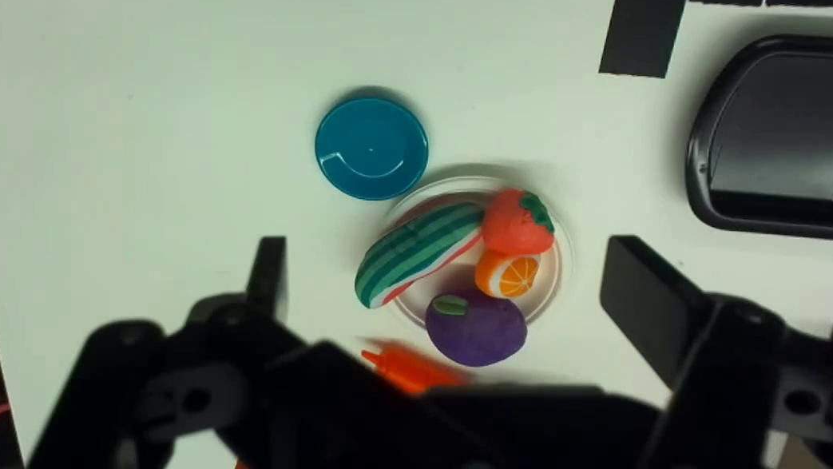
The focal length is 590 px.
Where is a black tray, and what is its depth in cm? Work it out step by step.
Pixel: (773, 133)
Edge pixels: (761, 39), (761, 232)
Size in pixels = 232 - 39 = 193 px
Real size ≈ 15.3 cm
Distance from the camera = focal length * real size / size in pixels = 590 * 15.3 / 193 = 46.8 cm
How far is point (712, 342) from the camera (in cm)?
9.9
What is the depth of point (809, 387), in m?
0.11
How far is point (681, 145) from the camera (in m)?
0.48
